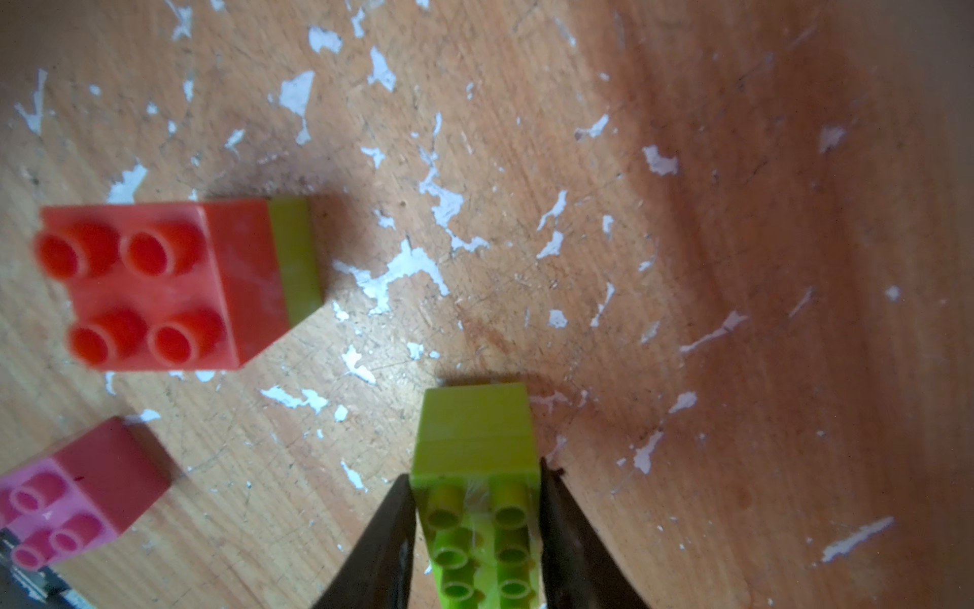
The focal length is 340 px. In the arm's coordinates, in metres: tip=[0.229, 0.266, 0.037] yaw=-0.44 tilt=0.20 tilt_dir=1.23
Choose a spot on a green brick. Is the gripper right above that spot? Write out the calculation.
Green brick: at (475, 432)
Where the gripper would land: (479, 492)
Error right in the picture ≈ -0.001 m
Error up in the picture ≈ 0.018 m
Picture right, in the arm's axes = (cos(yaw), sin(yaw)) = (cos(-0.44), sin(-0.44)) = (0.905, -0.426)
Picture up, in the arm's axes = (-sin(yaw), cos(yaw)) = (0.426, 0.905)
Move = error right * picture right + error up * picture up = -0.001 * (0.905, -0.426) + 0.018 * (0.426, 0.905) = (0.007, 0.017) m
New position = tip + move = (0.229, 0.266) + (0.007, 0.017) = (0.236, 0.283) m
Distance to move = sqrt(0.007^2 + 0.017^2) = 0.018 m
Lined up (within 0.02 m)? 0.018 < 0.02, so yes
